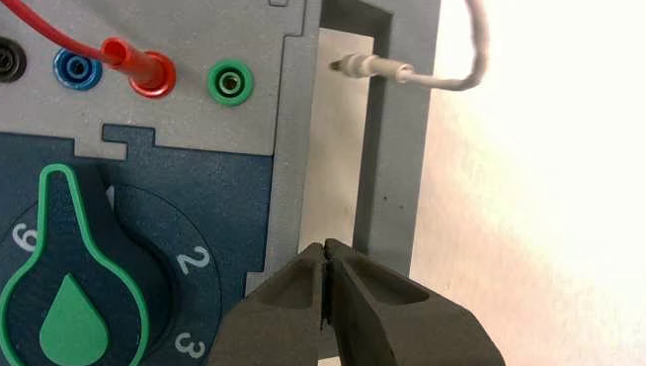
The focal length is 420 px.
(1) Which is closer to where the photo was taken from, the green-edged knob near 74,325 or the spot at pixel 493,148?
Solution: green-edged knob near 74,325
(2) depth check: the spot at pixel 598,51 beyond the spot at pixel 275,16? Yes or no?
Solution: Yes
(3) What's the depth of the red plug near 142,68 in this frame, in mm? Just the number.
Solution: 107
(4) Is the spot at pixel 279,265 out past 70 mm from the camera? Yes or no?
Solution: Yes
